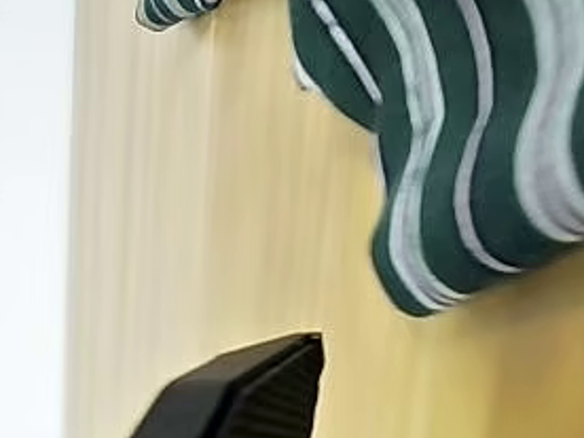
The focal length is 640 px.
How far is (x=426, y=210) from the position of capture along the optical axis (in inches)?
4.42

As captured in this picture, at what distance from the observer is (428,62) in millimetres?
117

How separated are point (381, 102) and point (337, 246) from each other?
6.1cm

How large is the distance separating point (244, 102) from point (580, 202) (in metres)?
0.19

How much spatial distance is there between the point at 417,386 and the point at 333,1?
0.09 meters

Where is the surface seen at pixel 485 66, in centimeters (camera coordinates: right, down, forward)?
(3.1, -2.5, 10.3)

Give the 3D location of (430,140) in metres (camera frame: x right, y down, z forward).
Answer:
(0.025, -0.014, 0.115)

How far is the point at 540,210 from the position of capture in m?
0.09

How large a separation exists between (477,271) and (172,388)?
54 mm

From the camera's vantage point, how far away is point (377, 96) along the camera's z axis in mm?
137

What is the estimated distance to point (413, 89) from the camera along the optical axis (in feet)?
0.40

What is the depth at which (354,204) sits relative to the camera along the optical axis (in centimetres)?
17.7

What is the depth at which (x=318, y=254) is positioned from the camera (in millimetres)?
196

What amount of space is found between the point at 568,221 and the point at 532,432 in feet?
0.16

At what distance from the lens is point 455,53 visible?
0.359 feet

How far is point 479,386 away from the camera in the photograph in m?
0.13

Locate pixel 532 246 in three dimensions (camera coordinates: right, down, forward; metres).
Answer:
(0.037, 0.004, 0.095)
